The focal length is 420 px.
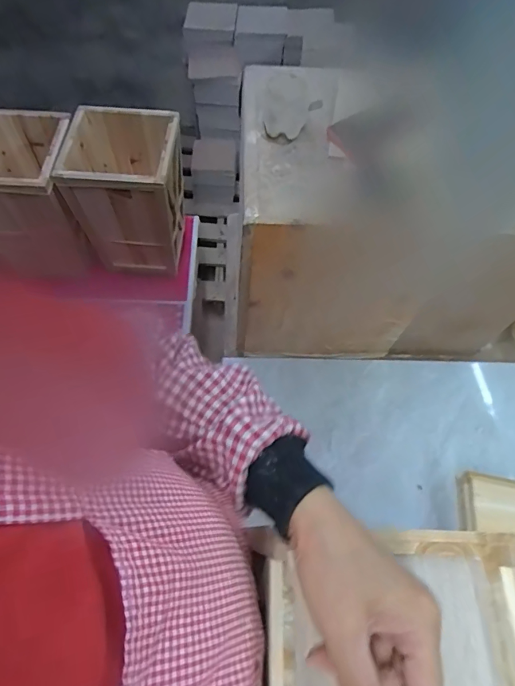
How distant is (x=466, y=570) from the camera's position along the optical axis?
364 mm

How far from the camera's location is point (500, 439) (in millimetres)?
786

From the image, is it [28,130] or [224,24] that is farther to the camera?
[224,24]

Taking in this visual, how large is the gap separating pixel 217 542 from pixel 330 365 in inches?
23.25

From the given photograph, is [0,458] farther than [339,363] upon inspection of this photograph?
No

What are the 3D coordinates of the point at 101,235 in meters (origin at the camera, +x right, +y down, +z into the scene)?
(-0.410, -0.282, 1.083)

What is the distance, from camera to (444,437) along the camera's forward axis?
783 millimetres

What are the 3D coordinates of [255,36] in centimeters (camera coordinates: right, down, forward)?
(-0.7, -120.0, 161.5)

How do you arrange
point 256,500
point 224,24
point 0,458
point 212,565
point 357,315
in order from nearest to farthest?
point 0,458, point 212,565, point 256,500, point 357,315, point 224,24

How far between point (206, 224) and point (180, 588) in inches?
66.50

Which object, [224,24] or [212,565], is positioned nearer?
[212,565]

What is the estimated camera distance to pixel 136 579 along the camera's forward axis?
19.7 centimetres

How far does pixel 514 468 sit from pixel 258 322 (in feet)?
1.732

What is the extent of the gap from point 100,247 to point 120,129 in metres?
0.305

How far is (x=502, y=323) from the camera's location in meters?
0.726

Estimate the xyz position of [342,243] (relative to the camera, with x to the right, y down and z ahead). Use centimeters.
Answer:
(11.4, -13.4, 56.1)

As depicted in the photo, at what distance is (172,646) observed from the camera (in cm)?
20.6

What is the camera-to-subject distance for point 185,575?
0.732 ft

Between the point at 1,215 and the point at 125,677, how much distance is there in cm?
110.2

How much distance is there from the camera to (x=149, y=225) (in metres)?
1.039

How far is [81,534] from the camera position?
0.194 m

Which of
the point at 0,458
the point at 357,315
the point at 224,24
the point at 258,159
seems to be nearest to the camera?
the point at 0,458

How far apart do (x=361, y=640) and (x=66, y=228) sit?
1.099 metres
